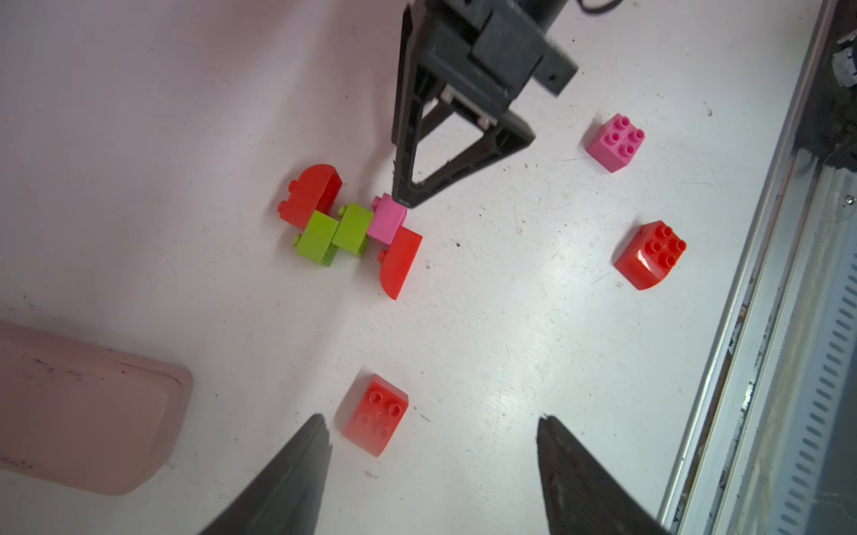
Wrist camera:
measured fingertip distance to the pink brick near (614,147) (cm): 26.7
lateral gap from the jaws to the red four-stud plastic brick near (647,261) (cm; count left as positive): -18.2
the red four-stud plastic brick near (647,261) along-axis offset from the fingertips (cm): 16.2
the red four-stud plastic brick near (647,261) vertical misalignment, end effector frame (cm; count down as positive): 2.3
